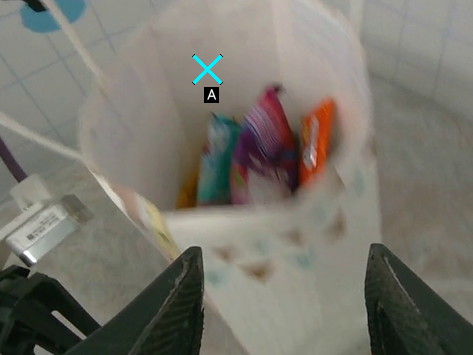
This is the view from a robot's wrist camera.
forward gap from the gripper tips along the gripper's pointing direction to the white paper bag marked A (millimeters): 259
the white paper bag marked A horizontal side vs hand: left
